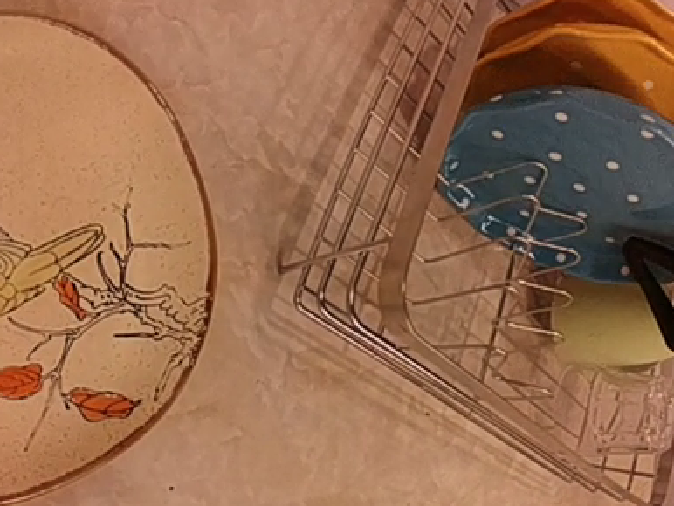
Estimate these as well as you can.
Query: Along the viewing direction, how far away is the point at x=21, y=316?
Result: 23.3 centimeters
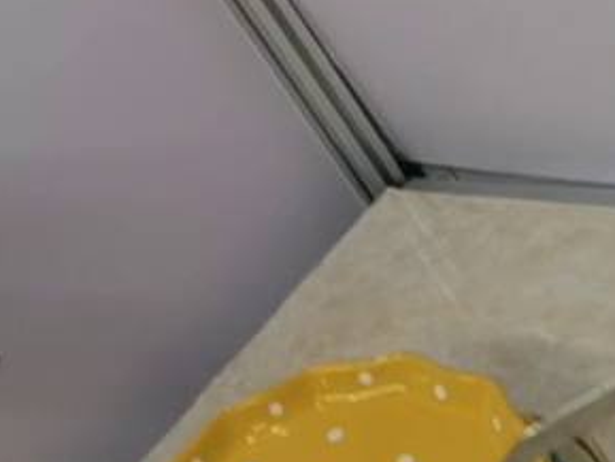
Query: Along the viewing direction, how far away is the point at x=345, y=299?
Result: 73.8 centimeters
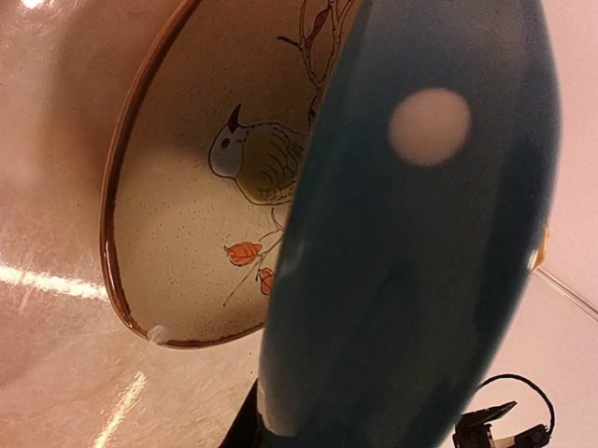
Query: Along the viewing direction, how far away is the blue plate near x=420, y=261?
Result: 5.6 centimeters
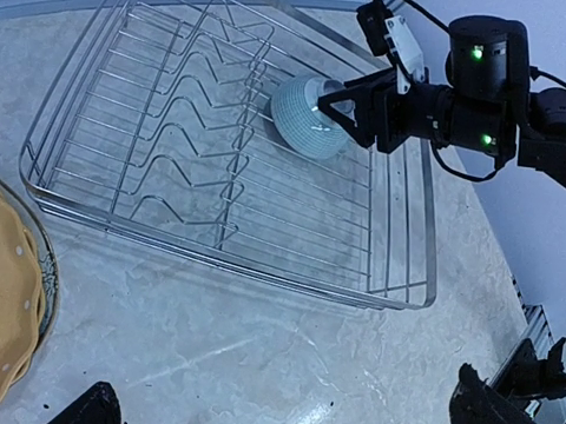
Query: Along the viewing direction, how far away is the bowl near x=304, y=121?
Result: 46.1 centimeters
